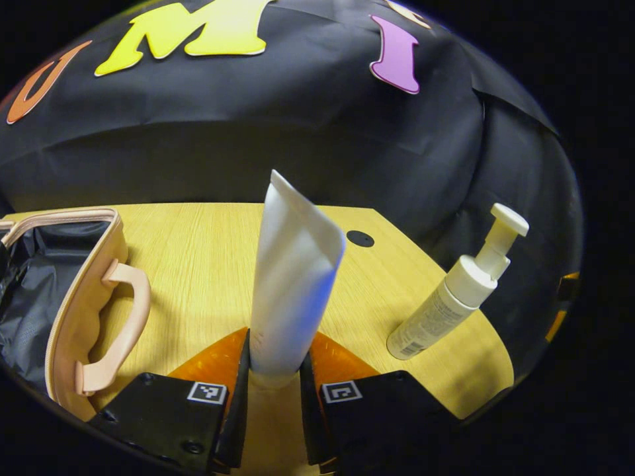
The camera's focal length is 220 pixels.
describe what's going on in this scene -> a gripper with orange and black fingers is holding a white tube above a light wooden table. there's an open pinkish bag with a dark lining on the left and a white pump bottle on the right. behind the table is a black covering with colorful letters on it.
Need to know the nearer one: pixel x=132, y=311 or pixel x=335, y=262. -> pixel x=335, y=262
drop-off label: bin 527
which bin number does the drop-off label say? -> the label says bin 527.
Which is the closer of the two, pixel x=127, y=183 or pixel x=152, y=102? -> pixel x=152, y=102
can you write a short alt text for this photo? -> a gripper holds a white tube over a wooden table, with a pump bottle and an open bag nearby.
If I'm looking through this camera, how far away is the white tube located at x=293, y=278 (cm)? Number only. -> 7.3
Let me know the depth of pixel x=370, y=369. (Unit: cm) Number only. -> 8.5
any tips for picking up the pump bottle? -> grip its body, not the pump
